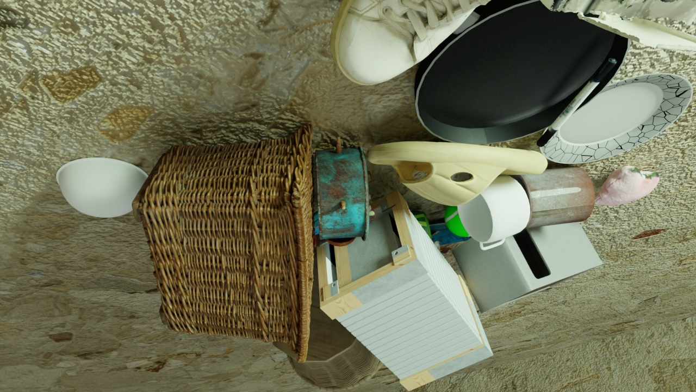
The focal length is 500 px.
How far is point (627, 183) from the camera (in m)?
0.795
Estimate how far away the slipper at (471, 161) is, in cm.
64.6
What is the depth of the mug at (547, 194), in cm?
78.2
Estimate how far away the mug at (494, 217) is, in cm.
74.2
